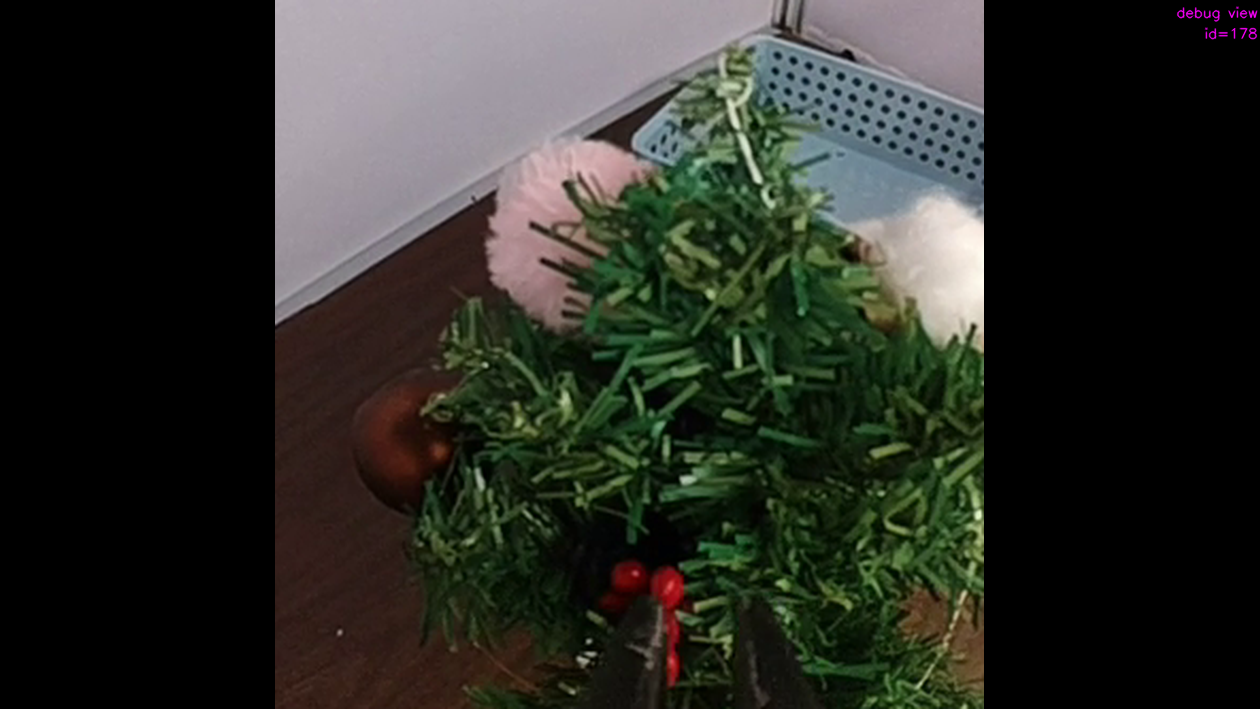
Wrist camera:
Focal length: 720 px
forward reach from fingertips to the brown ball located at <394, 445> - 9.6 cm
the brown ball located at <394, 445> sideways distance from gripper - left: 9.3 cm
